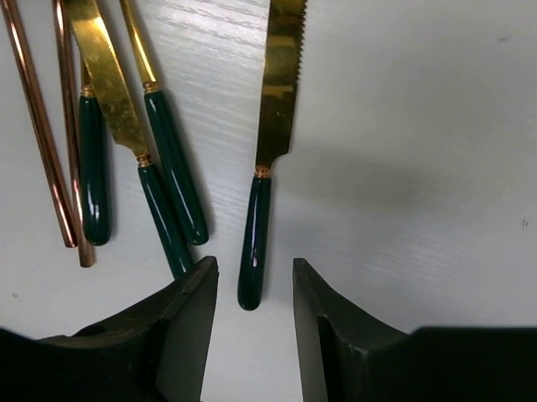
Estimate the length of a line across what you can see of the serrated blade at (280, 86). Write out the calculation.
True span ~ 1.5 cm
Edges: (262, 84), (296, 88)
Span in pixels = sqrt((296 - 262)**2 + (88 - 84)**2) = 34 px
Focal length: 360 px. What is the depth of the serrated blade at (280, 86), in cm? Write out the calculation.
Depth = focal length * true span / span in pixels = 360 * 1.5 / 34 = 15.9 cm
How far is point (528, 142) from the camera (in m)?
0.160
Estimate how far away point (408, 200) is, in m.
0.179
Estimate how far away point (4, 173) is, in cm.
20.4
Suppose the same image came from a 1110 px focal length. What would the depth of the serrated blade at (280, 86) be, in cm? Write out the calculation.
Depth = focal length * true span / span in pixels = 1110 * 1.5 / 34 = 49.0 cm
